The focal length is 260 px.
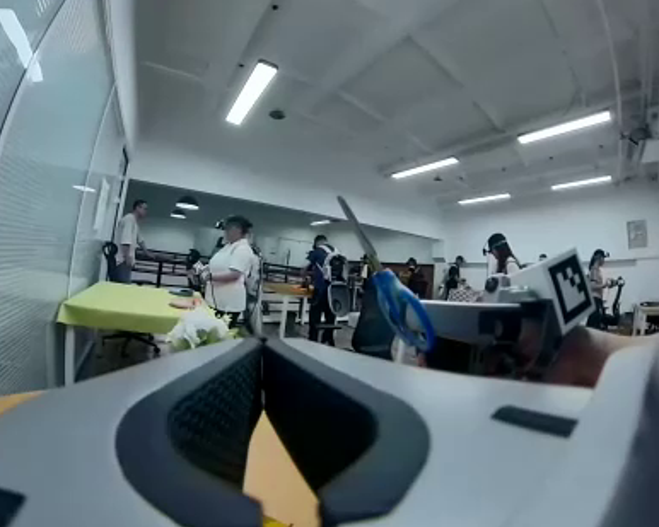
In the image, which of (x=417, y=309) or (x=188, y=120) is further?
(x=188, y=120)

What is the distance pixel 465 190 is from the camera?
6311mm

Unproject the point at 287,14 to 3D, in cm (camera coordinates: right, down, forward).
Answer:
(-26.6, -264.0, 197.8)

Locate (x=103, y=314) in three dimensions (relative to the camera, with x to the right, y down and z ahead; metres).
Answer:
(-1.309, 0.376, 1.170)

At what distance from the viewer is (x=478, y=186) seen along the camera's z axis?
6140mm

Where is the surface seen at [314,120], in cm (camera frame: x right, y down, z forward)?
(-15.4, -251.9, 415.9)

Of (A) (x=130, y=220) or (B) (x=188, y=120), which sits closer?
(A) (x=130, y=220)

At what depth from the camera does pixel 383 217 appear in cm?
595.3

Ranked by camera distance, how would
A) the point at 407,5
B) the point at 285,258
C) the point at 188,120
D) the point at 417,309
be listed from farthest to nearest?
the point at 285,258, the point at 188,120, the point at 407,5, the point at 417,309

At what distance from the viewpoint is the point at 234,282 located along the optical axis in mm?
2074

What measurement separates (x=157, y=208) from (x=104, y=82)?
3937mm

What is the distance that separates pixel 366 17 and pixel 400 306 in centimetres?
325.4

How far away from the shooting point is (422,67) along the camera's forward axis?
2908mm

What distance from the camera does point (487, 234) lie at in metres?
6.197

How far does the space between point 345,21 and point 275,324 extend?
4.547 m

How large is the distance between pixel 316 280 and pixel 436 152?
3.915 metres

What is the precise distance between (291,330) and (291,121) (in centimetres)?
365.2

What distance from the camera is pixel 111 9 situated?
2.031 feet

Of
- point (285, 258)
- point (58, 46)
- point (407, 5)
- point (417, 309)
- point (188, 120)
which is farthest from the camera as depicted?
point (285, 258)

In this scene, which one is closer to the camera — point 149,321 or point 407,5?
point 149,321

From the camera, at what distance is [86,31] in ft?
1.716

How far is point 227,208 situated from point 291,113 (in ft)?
7.990

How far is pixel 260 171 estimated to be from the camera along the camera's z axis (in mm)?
4186
